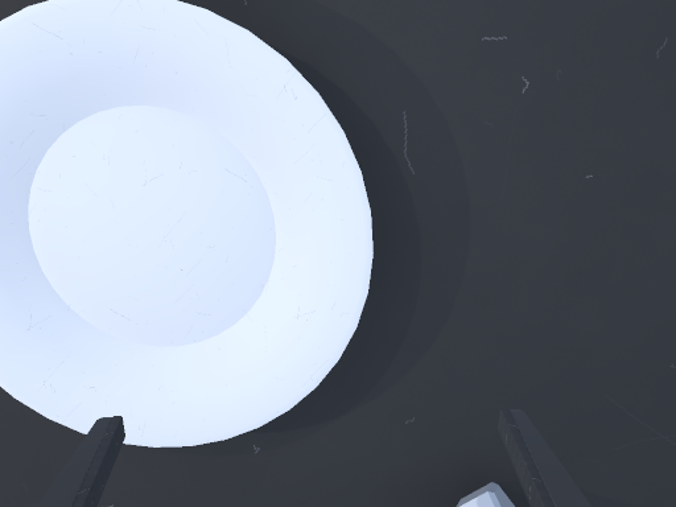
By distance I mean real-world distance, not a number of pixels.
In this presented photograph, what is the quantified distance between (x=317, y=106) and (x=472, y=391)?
0.138m

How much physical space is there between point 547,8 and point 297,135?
9.9 cm

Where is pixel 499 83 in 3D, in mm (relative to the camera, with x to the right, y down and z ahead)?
(59, -62, 229)

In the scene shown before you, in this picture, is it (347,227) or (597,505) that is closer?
(347,227)

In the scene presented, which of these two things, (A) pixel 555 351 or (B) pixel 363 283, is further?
(A) pixel 555 351

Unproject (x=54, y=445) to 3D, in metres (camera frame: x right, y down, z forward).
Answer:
(-0.131, 0.089, 0.288)

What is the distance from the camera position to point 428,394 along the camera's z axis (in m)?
0.270

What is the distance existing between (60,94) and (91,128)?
0.63 inches

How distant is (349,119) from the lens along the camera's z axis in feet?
0.772

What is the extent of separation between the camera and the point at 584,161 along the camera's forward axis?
0.236 metres

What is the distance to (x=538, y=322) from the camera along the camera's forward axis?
257mm

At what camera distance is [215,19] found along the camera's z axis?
0.681ft

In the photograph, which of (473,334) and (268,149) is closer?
(268,149)

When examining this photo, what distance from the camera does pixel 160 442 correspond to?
26.0cm

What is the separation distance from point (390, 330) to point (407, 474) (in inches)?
2.83

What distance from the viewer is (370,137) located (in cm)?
23.7

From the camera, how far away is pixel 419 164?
23.9 cm
